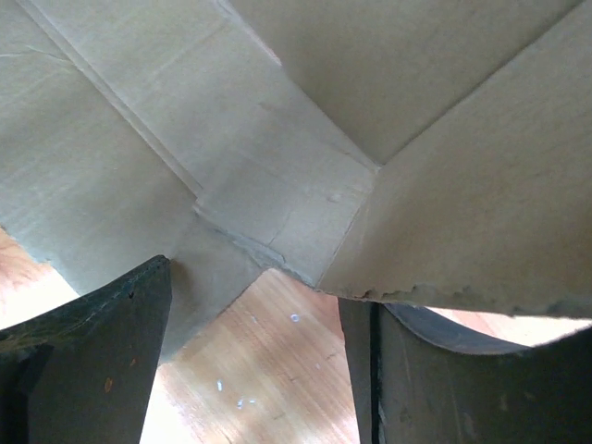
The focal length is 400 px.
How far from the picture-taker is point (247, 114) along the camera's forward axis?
16.4 centimetres

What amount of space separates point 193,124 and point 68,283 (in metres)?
0.082

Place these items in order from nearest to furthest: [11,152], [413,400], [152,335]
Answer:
[413,400], [152,335], [11,152]

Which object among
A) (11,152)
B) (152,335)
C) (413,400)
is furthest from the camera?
(11,152)

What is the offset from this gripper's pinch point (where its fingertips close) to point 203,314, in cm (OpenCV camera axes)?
(-2.1, 2.0, 0.9)

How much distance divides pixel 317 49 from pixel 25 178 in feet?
0.420

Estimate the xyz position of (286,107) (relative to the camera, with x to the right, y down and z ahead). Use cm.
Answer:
(-0.4, -4.8, 16.5)

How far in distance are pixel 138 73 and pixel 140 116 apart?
18 mm

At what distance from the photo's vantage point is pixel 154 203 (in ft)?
0.514

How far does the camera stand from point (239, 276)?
15.9 centimetres

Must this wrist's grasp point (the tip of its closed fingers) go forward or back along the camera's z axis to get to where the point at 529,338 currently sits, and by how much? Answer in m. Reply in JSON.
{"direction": "forward", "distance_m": 0.019}

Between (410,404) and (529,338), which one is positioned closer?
(410,404)

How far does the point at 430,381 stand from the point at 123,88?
6.13 inches

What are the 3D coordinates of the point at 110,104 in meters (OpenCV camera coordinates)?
(-0.077, -0.049, 0.159)

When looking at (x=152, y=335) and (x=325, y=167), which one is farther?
(x=325, y=167)

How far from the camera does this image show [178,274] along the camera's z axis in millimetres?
157

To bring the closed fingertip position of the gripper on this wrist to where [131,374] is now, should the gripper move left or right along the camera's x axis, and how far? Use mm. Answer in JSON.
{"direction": "left", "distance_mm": 29}

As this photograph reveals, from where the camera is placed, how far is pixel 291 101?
165 millimetres

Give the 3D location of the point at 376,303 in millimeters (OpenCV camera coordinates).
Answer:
(20, 20, 100)

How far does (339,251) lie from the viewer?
159mm

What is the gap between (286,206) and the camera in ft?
0.531

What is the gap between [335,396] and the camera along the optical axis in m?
0.160

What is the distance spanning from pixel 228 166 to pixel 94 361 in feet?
0.313

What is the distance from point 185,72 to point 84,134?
0.049 metres

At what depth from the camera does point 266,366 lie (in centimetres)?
15.8

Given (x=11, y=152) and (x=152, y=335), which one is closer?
(x=152, y=335)

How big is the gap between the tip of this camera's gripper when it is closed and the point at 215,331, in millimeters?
33
